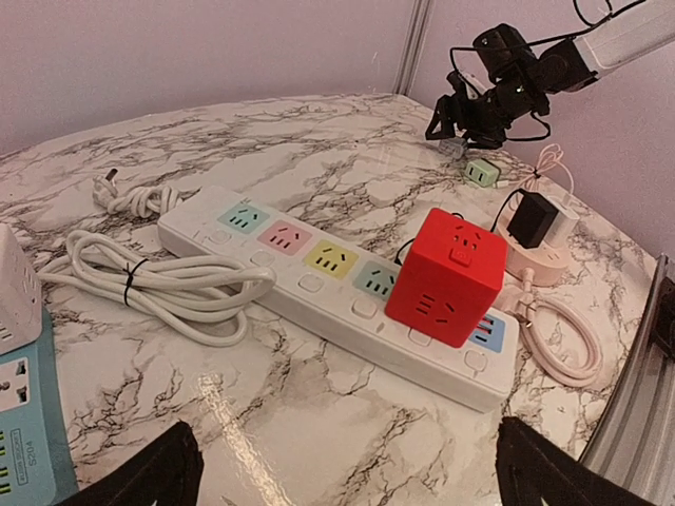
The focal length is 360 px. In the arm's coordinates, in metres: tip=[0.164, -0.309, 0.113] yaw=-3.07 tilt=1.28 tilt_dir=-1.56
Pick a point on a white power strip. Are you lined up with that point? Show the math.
White power strip: pixel (333, 287)
Spot straight below the gripper: (310, 503)
Offset right in the picture ≈ 0.007 m
Offset up in the picture ≈ 0.140 m
Picture right, in the arm's axes = (cos(yaw), sin(yaw)) = (cos(-3.07), sin(-3.07)) = (-0.997, -0.072)
Picture up, in the arm's axes = (-sin(yaw), cos(yaw)) = (0.072, -0.997)
Move = offset right × picture right + offset up × picture up = 0.007 × (-0.997, -0.072) + 0.140 × (0.072, -0.997) = (0.003, -0.140) m
New position = tip + move = (0.164, -0.309) + (0.003, -0.140) = (0.167, -0.449) m
Length of the move = √(0.003² + (-0.140)²) = 0.140 m
Lined up (within 0.02 m)? 0.140 ≥ 0.02, so no
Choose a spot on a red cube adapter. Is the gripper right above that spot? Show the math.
Red cube adapter: pixel (450, 276)
Spot straight below the gripper: (310, 503)
Offset right in the picture ≈ 0.066 m
Offset up in the picture ≈ 0.106 m
Picture right, in the arm's axes = (cos(yaw), sin(yaw)) = (cos(-3.07), sin(-3.07)) = (-0.997, -0.072)
Picture up, in the arm's axes = (-sin(yaw), cos(yaw)) = (0.072, -0.997)
Move = offset right × picture right + offset up × picture up = 0.066 × (-0.997, -0.072) + 0.106 × (0.072, -0.997) = (-0.058, -0.110) m
New position = tip + move = (0.164, -0.309) + (-0.058, -0.110) = (0.106, -0.419) m
Length of the move = √((-0.058)² + (-0.110)²) = 0.124 m
Lined up (within 0.02 m)? 0.124 ≥ 0.02, so no
